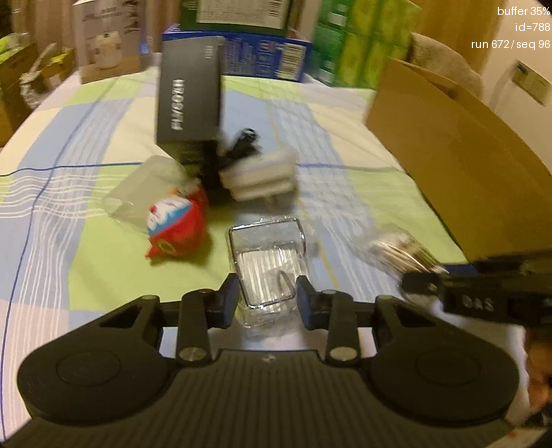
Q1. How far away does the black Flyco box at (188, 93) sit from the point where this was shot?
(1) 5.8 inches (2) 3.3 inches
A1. 1

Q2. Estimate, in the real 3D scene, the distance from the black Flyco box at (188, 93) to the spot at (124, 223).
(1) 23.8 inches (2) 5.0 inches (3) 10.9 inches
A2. 2

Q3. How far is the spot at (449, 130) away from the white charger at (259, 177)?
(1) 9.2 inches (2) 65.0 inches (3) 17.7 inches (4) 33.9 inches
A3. 1

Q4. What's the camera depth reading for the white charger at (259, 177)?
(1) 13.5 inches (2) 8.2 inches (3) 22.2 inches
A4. 2

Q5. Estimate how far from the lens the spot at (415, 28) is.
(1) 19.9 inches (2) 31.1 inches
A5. 1

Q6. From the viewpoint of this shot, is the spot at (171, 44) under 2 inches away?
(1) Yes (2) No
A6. 2

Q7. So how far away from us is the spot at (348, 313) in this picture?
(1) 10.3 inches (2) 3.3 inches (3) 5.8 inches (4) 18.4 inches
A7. 2

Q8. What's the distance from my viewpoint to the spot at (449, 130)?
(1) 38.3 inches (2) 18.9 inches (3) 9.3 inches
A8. 3

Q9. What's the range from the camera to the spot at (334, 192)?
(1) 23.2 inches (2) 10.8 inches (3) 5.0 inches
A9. 2

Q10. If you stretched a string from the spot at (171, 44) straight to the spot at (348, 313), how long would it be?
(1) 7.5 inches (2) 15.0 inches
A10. 1

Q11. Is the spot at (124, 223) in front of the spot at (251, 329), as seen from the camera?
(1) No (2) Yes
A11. 1

